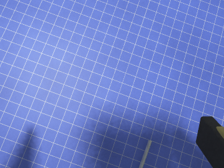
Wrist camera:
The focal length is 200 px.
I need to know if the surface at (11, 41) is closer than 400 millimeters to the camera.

Yes

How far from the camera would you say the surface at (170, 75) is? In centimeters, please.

I'd say 18.3 centimeters.

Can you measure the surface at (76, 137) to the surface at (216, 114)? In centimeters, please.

Looks like 12.3 centimeters.

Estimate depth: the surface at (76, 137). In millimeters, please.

That's 165 millimeters.

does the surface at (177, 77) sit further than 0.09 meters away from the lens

Yes

